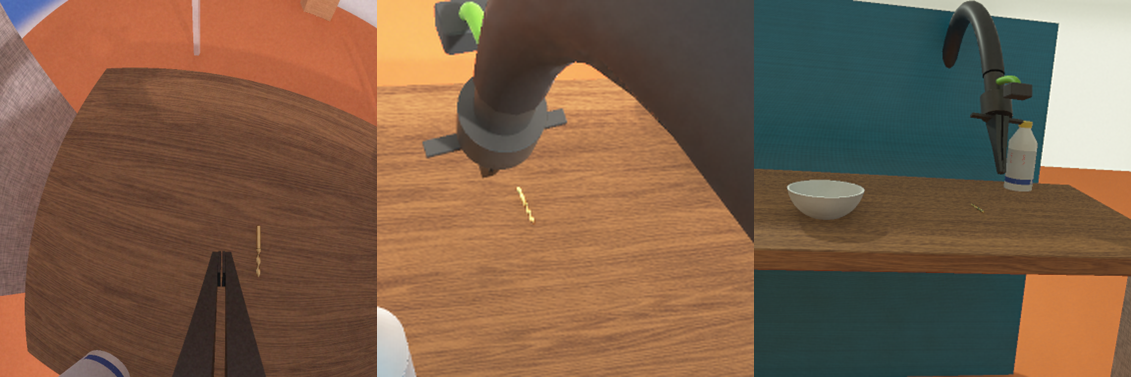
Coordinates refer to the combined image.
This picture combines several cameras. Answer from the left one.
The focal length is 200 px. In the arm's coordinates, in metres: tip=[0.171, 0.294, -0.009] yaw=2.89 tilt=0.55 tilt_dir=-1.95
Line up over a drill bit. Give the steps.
Drill bit: at (258, 249)
Going straight down, the gripper lands at: (216, 254)
Error right in the picture ≈ 0.043 m
Error up in the picture ≈ 0.004 m
Picture right, in the arm's axes = (cos(yaw), sin(yaw)) = (cos(2.89), sin(2.89)) = (-0.969, 0.249)
Picture up, in the arm's axes = (-sin(yaw), cos(yaw)) = (-0.249, -0.969)
Move = error right * picture right + error up * picture up = 0.043 * (-0.969, 0.249) + 0.004 * (-0.249, -0.969) = (-0.043, 0.007) m
New position = tip + move = (0.171, 0.294) + (-0.043, 0.007) = (0.128, 0.301) m
Length of the move = sqrt((-0.043)^2 + 0.007^2) = 0.044 m
Lined up already (within 0.02 m)? 0.044 >= 0.02, so no
